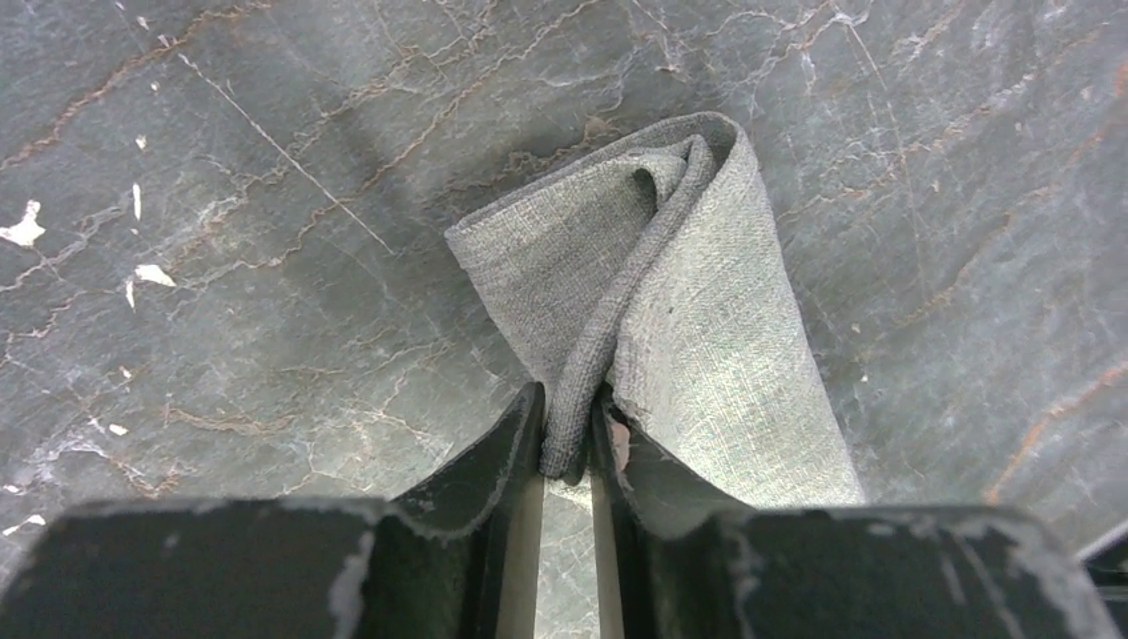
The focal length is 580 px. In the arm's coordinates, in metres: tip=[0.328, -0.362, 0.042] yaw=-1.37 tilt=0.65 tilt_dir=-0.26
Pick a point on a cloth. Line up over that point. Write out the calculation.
Cloth: at (640, 320)
Going straight down, the gripper lands at: (545, 367)
Gap right in the image ≈ 0.016 m
Gap up in the image ≈ 0.020 m
Image right, in the arm's axes = (cos(yaw), sin(yaw)) = (cos(-1.37), sin(-1.37)) = (0.199, -0.980)
Image up, in the arm's axes = (-sin(yaw), cos(yaw)) = (0.980, 0.199)
Move = gap right × image right + gap up × image up = 0.016 × (0.199, -0.980) + 0.020 × (0.980, 0.199) = (0.023, -0.012) m
Target = tip + move = (0.328, -0.362) + (0.023, -0.012) = (0.351, -0.374) m
Length of the move = √(0.023² + (-0.012)²) = 0.026 m
Lined up already (within 0.02 m)? 0.026 ≥ 0.02, so no
